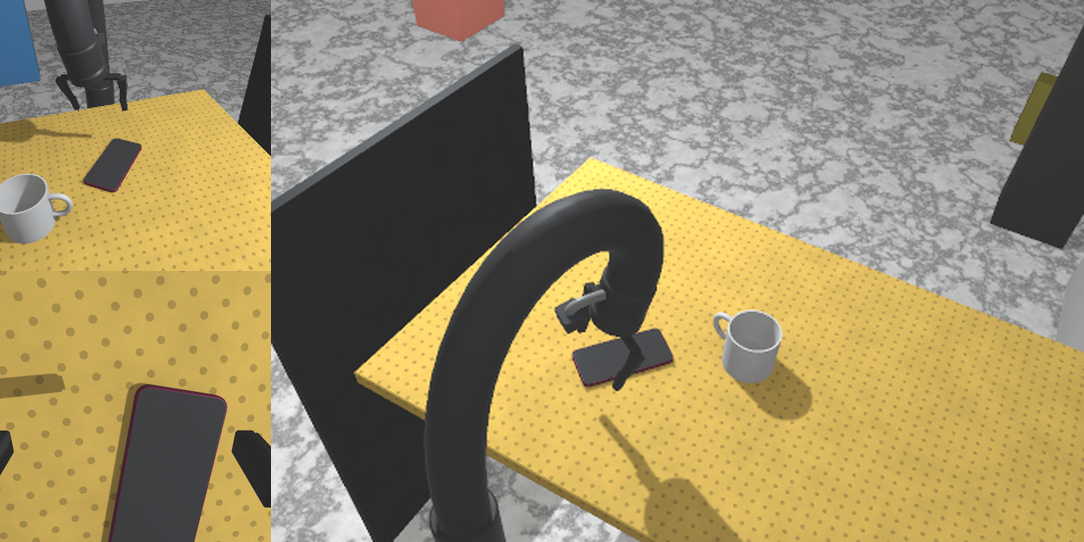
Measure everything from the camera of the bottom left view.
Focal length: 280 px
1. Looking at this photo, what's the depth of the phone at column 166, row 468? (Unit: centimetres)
23.3 centimetres.
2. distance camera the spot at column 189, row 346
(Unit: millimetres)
222 millimetres.
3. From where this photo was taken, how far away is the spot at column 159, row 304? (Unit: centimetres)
21.1 centimetres.
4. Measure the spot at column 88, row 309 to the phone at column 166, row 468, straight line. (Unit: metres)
0.138 metres.
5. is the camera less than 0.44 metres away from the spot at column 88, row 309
Yes.
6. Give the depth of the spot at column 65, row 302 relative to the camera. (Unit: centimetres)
20.1 centimetres.
